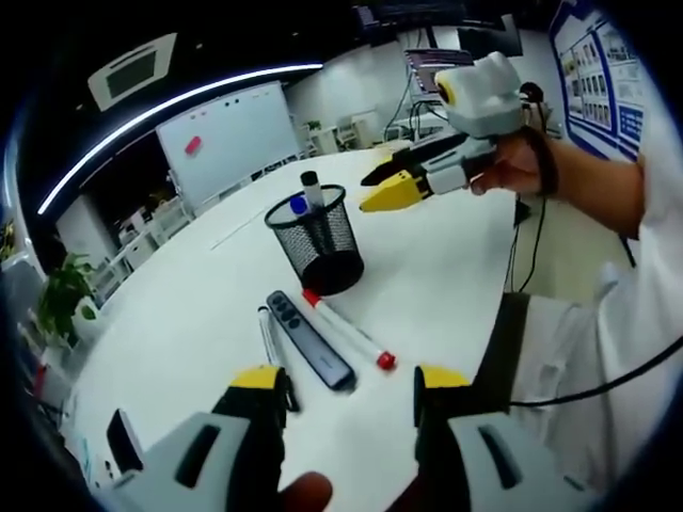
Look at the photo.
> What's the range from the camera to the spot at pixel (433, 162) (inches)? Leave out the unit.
6.6
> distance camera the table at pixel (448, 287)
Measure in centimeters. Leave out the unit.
20.7
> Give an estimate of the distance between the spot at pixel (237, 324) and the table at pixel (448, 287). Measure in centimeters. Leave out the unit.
25.1
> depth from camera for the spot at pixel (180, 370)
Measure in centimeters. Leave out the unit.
20.5
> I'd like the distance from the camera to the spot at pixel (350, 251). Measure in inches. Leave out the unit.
9.3
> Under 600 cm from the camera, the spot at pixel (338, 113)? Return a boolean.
true
